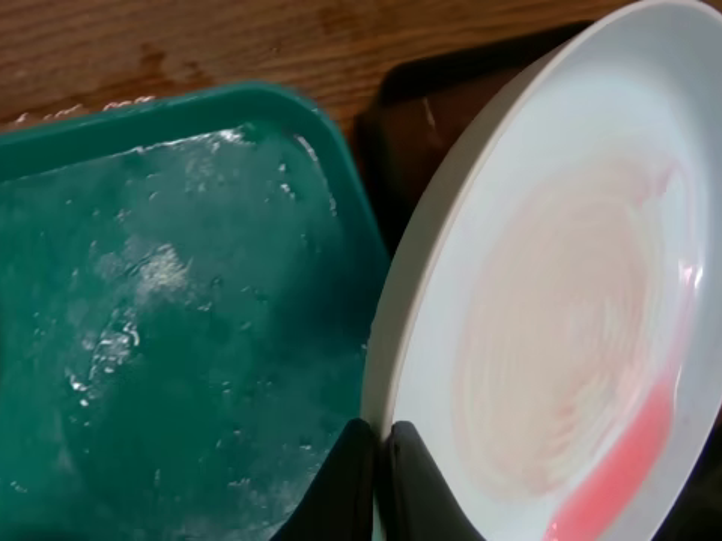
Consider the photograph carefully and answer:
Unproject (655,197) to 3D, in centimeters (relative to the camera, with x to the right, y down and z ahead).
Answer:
(8.9, -2.2, 14.4)

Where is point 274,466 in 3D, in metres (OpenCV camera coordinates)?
(-0.045, 0.104, 0.259)

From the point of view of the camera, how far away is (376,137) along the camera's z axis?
27.8 cm

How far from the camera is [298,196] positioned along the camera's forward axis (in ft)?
0.89

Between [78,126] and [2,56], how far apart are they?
49mm

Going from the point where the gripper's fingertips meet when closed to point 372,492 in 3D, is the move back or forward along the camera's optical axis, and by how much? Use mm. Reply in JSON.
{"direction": "back", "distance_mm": 24}

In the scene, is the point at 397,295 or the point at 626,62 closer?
the point at 397,295

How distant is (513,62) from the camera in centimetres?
32.0

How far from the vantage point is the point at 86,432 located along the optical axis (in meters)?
0.23

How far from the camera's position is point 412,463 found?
73mm

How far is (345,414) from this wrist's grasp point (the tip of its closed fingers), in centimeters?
18.6

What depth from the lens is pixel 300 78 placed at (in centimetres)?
27.9

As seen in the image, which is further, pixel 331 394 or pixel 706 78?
pixel 331 394

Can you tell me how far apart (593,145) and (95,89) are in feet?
0.75

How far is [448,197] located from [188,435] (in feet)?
0.69

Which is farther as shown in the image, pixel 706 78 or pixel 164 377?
pixel 164 377

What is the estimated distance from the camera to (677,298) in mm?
159

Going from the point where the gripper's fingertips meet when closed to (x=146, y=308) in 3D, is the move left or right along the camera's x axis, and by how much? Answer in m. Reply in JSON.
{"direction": "left", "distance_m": 0.107}

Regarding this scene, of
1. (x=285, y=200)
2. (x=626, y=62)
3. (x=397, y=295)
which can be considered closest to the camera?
(x=397, y=295)

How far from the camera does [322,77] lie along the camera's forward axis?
0.28 meters

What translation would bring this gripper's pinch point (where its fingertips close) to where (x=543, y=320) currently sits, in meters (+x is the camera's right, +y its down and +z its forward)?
(0.048, -0.020, 0.038)

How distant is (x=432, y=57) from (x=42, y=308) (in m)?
0.26

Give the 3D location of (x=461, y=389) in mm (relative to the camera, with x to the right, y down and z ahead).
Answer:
(25, 30, 120)

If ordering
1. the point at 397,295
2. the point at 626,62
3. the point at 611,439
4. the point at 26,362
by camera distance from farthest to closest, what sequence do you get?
1. the point at 26,362
2. the point at 611,439
3. the point at 626,62
4. the point at 397,295

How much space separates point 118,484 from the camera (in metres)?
0.23

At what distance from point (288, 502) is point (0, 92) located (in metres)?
0.24
